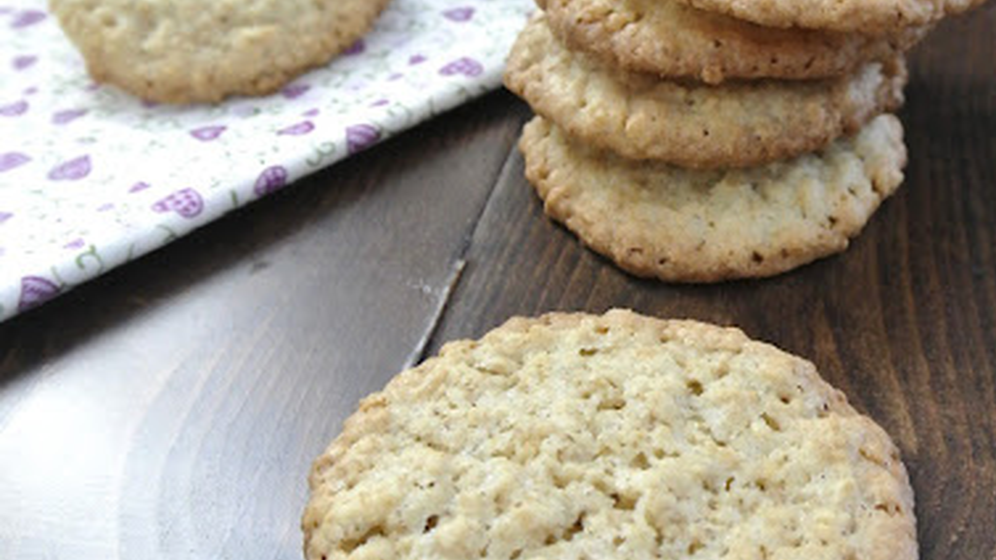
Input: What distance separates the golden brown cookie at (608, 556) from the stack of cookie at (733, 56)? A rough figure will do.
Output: 0.09 m.
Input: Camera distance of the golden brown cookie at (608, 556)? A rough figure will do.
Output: 0.33 m.
